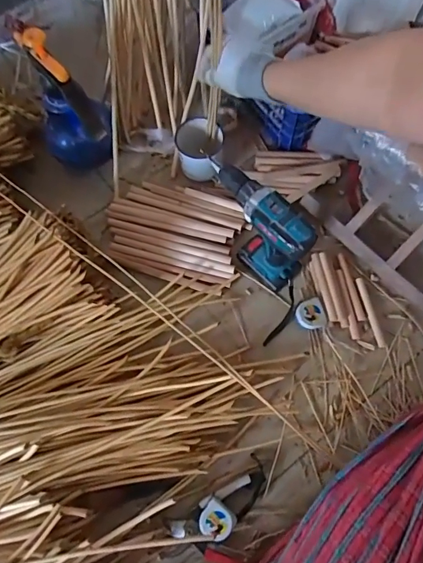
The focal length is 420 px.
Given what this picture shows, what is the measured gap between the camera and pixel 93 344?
0.741 m

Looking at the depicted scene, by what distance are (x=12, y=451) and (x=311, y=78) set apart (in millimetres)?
650

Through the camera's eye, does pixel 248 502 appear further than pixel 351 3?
No

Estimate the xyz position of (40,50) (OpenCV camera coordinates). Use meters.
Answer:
(-0.258, -0.348, 0.633)

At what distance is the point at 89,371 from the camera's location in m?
0.717

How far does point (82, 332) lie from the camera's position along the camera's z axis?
735 millimetres

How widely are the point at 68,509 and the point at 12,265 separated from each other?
1.238 feet

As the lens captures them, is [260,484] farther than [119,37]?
No

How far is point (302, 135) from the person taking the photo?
806 millimetres

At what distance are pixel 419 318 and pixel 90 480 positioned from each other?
62.0 cm

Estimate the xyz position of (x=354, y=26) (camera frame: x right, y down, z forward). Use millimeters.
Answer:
(280, -501, 819)

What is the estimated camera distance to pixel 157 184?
33.29 inches

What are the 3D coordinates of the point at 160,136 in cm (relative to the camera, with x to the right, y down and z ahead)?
(-10.5, -30.1, 86.7)

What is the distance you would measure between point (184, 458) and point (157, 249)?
37.4 centimetres

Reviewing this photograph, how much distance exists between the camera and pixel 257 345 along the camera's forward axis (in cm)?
75.7

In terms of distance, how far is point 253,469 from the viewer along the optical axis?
0.688 m

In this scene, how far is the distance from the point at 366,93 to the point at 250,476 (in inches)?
22.75

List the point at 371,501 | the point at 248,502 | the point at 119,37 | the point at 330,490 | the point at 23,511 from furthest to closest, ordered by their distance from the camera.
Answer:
the point at 119,37 > the point at 248,502 > the point at 23,511 > the point at 330,490 > the point at 371,501

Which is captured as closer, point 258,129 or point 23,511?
point 23,511

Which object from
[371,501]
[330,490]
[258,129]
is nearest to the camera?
[371,501]

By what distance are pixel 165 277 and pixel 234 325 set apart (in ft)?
0.519

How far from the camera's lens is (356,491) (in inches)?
14.00

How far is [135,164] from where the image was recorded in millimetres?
875
